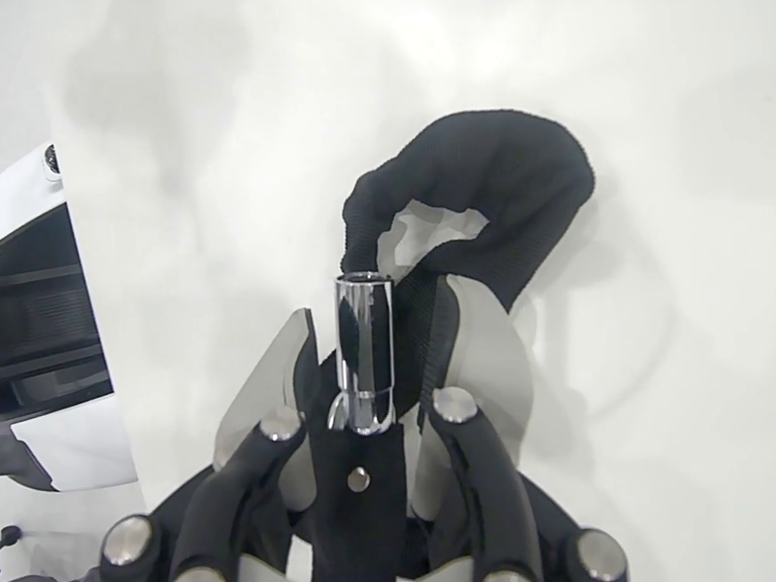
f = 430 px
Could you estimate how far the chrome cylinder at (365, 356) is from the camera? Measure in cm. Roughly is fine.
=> 11 centimeters
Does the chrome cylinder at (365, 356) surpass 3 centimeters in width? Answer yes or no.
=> no
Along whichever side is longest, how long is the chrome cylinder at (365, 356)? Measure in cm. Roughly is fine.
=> 4 centimeters
